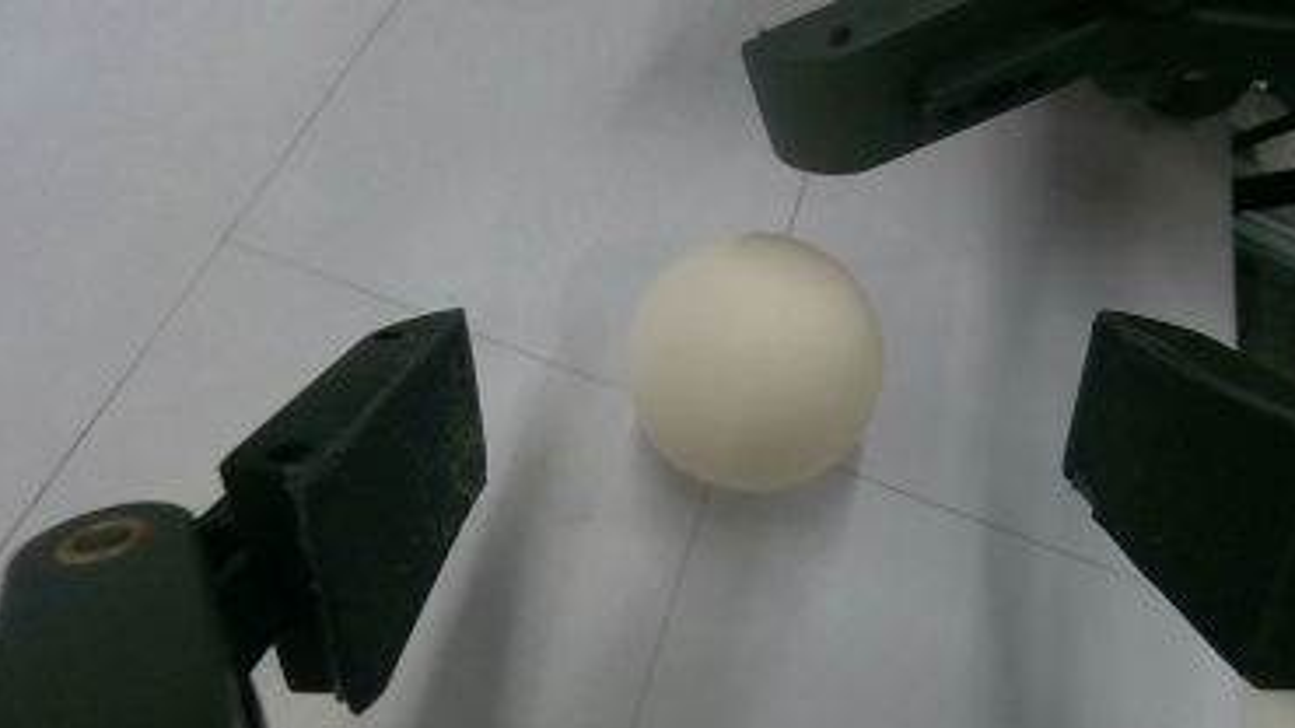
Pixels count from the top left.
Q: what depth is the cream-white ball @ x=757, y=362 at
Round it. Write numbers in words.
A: Eleven centimetres.
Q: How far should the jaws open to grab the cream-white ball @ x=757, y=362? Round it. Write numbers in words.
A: Four centimetres.
